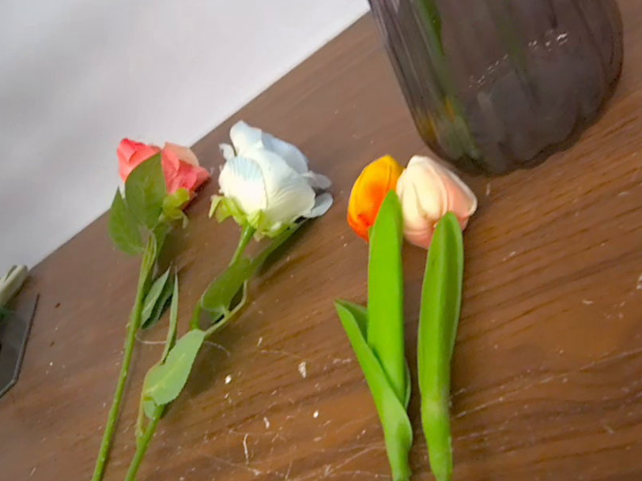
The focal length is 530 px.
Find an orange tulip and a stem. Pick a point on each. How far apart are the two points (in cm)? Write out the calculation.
Orange tulip: at (361, 198), depth ~ 28.2 cm
Stem: at (150, 248), depth ~ 44.3 cm
Difference in the image plane ~ 16.6 cm
Depth difference = 44.3 - 28.2 = 16.1 cm
Distance = sqrt(difference in the image plane**2 + depth difference**2) = sqrt(16.6**2 + 16.1**2) = 23.1 cm
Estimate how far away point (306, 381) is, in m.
0.275
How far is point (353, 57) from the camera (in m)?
0.451
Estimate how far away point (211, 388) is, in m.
0.322
